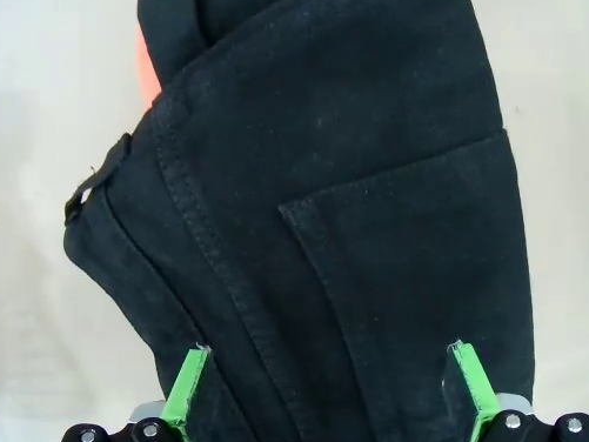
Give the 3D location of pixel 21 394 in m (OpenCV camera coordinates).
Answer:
(-0.242, 0.151, 0.298)

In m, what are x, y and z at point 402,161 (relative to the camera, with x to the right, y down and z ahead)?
(0.037, -0.020, 0.140)

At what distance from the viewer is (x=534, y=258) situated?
0.23 metres

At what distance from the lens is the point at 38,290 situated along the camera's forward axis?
26.9 cm

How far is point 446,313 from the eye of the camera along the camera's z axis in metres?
0.15

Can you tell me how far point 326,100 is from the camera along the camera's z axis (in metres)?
0.14

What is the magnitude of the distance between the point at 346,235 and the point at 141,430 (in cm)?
9.3

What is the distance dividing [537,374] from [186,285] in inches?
9.77

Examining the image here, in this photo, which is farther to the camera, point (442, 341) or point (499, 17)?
point (499, 17)

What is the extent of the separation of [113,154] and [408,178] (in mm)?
119

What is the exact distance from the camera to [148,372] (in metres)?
0.28

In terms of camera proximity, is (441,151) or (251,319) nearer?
(441,151)

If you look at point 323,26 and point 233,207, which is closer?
point 323,26

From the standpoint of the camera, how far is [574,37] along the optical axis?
0.20 meters

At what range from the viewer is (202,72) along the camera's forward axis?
0.14 metres

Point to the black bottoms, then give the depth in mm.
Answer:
[334,172], 144 mm

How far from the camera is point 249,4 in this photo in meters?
0.14

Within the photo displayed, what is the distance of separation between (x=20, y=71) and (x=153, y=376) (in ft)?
0.75
